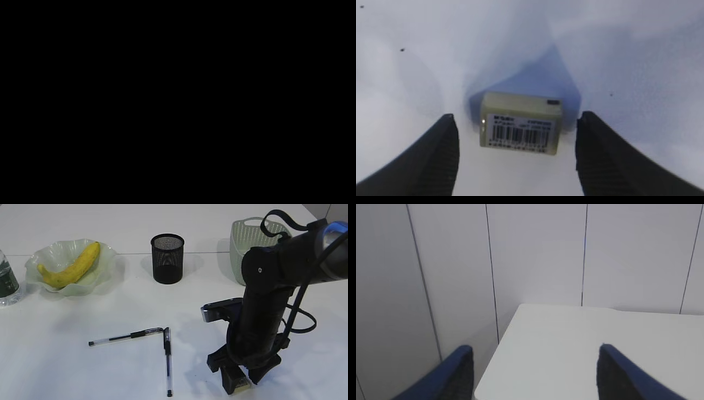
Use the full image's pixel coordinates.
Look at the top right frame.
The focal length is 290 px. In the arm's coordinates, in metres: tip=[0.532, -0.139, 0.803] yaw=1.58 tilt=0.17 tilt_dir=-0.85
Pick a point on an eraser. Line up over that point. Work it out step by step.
Eraser: pixel (520, 123)
Spot straight below the gripper: (515, 120)
Error right in the picture ~ 0.002 m
Error up in the picture ~ 0.003 m
Picture right, in the arm's axes = (cos(yaw), sin(yaw)) = (cos(1.58), sin(1.58)) = (-0.009, 1.000)
Picture up, in the arm's axes = (-sin(yaw), cos(yaw)) = (-1.000, -0.009)
Move = error right * picture right + error up * picture up = 0.002 * (-0.009, 1.000) + 0.003 * (-1.000, -0.009) = (-0.003, 0.002) m
Target = tip + move = (0.532, -0.139) + (-0.003, 0.002) = (0.529, -0.137) m
Length of the move = sqrt((-0.003)**2 + 0.002**2) = 0.004 m
Lined up before the move (within 0.02 m)? 0.004 < 0.02, so yes
